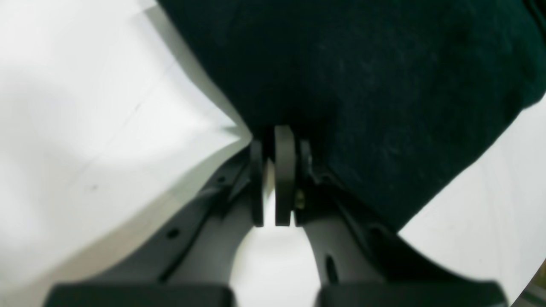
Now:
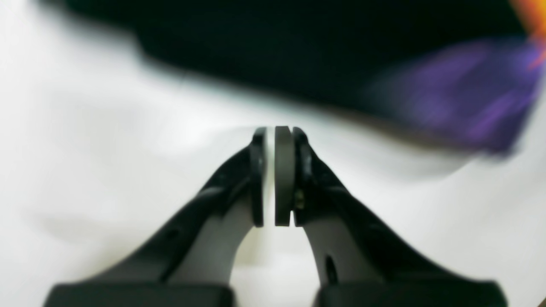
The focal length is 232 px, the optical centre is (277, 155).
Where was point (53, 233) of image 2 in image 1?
out of view
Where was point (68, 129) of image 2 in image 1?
out of view
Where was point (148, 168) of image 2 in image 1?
[71, 193]
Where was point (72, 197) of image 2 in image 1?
out of view
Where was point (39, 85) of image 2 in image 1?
out of view
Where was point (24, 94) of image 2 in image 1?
out of view
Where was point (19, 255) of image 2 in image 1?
out of view
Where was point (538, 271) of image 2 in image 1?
out of view
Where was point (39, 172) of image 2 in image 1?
out of view
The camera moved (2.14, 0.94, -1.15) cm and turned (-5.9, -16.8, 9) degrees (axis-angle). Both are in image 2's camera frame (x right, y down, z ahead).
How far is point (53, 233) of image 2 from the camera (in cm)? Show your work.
In image 1: out of view, so can't triangulate
Estimated depth ≈ 16.1 cm
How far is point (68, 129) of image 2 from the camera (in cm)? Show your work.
In image 1: out of view, so can't triangulate
Estimated depth ≈ 14.1 cm
